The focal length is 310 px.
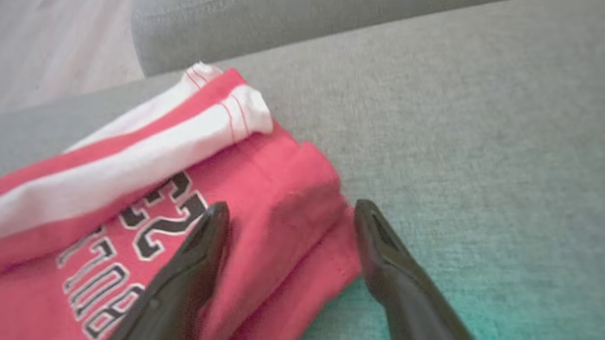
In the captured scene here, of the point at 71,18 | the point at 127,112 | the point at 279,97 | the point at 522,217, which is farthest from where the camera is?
the point at 71,18

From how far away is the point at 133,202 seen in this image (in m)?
0.13

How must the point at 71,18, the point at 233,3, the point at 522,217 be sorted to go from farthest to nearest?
the point at 71,18 → the point at 233,3 → the point at 522,217

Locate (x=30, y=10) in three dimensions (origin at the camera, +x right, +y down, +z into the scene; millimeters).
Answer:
(-1141, -673, 1235)

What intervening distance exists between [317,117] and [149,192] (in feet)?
0.26

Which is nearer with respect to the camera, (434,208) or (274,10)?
(434,208)

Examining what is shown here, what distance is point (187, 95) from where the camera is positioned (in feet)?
0.53

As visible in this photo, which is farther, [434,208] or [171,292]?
[434,208]

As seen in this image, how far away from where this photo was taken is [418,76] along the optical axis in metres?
0.14

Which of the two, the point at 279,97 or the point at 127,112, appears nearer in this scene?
the point at 279,97

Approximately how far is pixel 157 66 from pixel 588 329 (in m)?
0.40

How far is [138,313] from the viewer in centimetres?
6.4

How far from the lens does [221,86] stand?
15.6cm

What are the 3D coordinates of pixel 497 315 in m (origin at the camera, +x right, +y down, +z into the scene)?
(0.051, 0.038, 0.081)

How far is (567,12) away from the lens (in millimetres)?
141

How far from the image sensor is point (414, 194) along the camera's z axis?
4.10 inches

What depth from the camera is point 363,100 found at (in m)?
0.13

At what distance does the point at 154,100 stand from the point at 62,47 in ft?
3.88

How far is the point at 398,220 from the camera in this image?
0.10 meters

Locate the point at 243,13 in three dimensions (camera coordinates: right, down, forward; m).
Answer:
(-0.059, -0.156, 0.314)

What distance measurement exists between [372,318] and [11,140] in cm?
23.8

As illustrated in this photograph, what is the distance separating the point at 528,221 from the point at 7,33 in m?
1.77

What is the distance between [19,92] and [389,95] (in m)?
1.27
